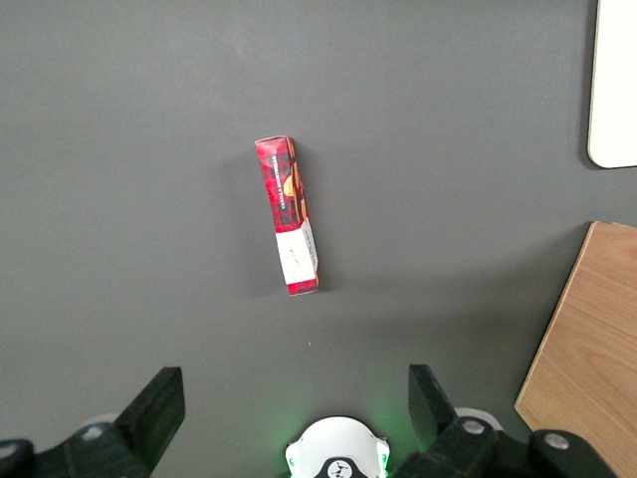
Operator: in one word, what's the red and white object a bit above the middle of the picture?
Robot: box
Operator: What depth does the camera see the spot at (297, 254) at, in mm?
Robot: approx. 535 mm
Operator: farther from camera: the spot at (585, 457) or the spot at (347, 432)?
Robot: the spot at (347, 432)
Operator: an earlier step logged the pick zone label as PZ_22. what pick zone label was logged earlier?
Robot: the pick zone label was PZ_22.
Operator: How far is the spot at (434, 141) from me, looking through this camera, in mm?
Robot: approx. 587 mm
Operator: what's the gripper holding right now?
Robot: nothing, it's empty
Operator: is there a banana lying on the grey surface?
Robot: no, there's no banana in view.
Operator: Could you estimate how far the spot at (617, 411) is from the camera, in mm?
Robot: approx. 486 mm
